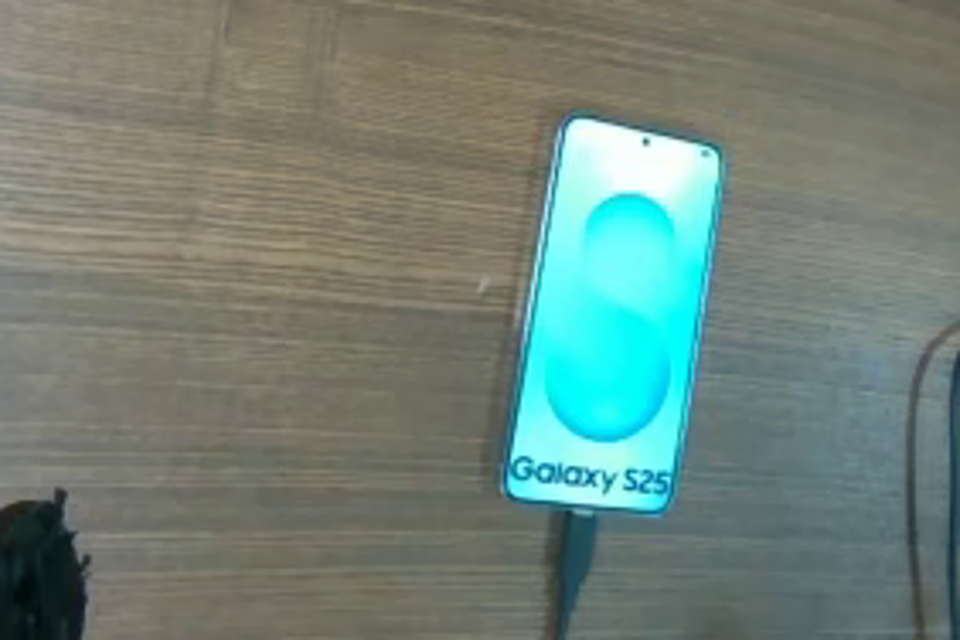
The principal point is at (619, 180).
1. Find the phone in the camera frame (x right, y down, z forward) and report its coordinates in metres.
(0.006, 0.005, 0.425)
